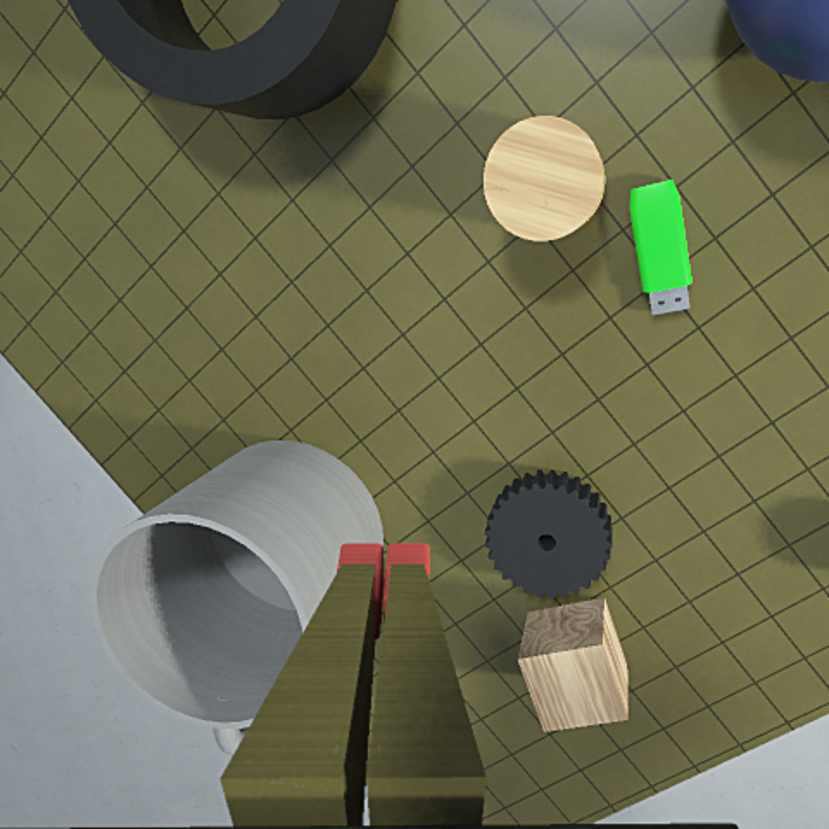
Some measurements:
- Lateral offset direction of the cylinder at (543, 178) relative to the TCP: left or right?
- Right.
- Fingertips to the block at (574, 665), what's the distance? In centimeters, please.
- 16.7 cm.
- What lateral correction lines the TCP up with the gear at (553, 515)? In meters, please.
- Right by 0.058 m.
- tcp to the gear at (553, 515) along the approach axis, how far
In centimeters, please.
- 11.2 cm.
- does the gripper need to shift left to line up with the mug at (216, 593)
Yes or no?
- Yes.
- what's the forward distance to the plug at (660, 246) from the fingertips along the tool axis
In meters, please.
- 0.143 m.
